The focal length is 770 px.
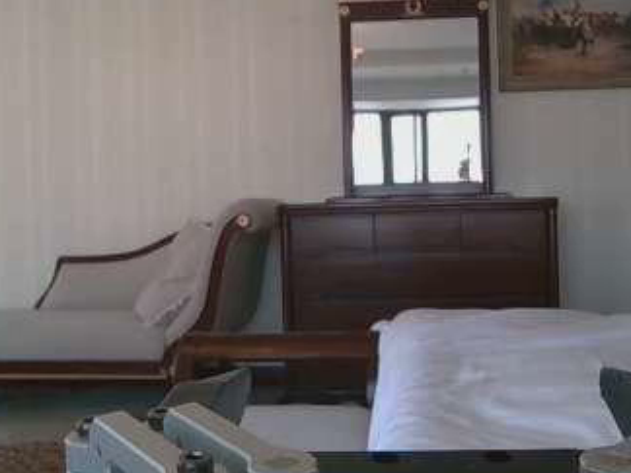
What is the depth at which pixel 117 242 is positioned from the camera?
3.81 metres

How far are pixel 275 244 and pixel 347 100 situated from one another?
74.5 centimetres

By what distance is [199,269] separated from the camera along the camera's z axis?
3.08 meters

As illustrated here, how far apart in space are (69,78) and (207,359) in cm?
247.0

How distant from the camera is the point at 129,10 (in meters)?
3.75

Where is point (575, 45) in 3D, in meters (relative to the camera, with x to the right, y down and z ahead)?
(1.204, -0.886, 3.437)

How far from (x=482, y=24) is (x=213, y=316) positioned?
178.8 cm

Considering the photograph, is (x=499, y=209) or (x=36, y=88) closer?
(x=499, y=209)

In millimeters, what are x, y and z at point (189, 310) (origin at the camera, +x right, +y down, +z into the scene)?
(-480, 284, 3035)

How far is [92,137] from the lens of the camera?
3803 mm

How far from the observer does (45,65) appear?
3.82 metres

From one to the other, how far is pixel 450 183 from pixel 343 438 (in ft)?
7.59

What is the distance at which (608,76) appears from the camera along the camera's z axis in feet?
11.23

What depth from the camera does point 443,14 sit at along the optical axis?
11.393ft

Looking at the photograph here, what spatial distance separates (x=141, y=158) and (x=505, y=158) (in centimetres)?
173.9

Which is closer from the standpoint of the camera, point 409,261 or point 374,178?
point 409,261

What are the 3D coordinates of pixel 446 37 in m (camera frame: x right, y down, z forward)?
(0.609, -0.922, 3.490)

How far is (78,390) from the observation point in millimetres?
3630

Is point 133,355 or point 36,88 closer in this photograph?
point 133,355

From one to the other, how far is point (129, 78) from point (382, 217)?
1.49 m

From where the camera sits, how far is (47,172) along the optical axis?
12.611ft
